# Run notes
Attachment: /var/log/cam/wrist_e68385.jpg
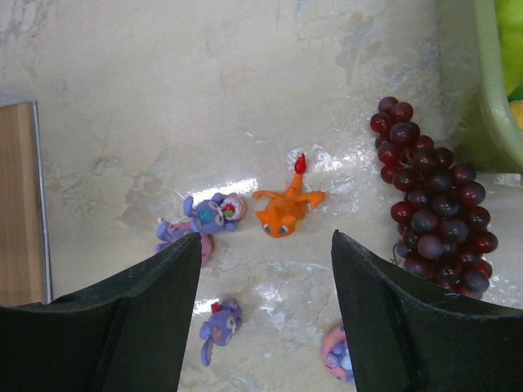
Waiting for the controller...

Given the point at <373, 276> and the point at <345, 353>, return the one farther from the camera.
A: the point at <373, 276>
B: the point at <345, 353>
B

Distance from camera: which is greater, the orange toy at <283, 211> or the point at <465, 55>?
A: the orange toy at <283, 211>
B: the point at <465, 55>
A

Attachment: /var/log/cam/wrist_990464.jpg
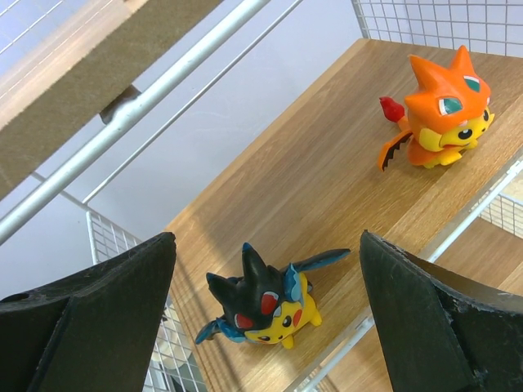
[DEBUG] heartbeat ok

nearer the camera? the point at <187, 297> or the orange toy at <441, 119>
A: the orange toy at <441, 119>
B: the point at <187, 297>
A

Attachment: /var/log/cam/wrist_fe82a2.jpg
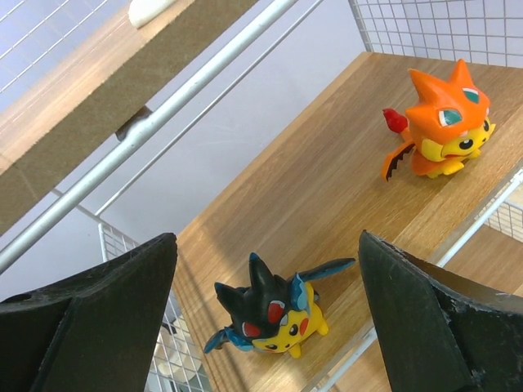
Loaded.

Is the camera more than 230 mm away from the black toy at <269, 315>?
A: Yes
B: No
B

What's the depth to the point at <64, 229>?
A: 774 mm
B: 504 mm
B

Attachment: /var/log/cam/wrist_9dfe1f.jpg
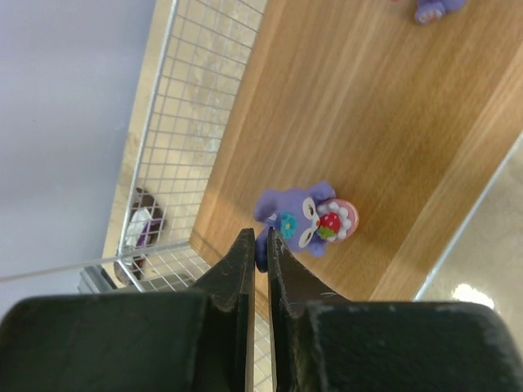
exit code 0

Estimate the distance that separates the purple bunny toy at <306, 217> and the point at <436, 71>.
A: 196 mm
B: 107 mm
B

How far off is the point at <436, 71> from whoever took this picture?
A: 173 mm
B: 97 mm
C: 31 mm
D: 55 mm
A

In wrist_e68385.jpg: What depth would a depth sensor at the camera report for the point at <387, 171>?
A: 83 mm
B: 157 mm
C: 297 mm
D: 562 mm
C

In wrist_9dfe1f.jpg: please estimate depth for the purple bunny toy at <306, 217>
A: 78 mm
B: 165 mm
B

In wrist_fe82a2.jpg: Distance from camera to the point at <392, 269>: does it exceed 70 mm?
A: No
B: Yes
B

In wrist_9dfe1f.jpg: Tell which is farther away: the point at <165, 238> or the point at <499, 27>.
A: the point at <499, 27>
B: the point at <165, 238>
B

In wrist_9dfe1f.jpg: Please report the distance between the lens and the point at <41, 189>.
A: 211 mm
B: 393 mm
B

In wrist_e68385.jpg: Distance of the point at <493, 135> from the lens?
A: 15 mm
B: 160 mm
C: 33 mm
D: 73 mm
B

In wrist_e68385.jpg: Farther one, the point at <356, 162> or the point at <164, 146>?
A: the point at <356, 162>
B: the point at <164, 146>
B

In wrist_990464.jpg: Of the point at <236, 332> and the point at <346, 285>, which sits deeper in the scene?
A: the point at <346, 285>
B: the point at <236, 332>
A

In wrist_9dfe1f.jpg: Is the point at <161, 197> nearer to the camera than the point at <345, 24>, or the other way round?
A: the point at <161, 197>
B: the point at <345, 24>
B

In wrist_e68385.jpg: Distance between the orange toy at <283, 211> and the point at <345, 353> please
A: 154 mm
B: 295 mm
A

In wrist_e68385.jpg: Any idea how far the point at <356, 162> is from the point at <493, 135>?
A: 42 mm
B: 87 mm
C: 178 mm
C

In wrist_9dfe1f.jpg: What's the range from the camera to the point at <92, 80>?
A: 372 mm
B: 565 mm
A

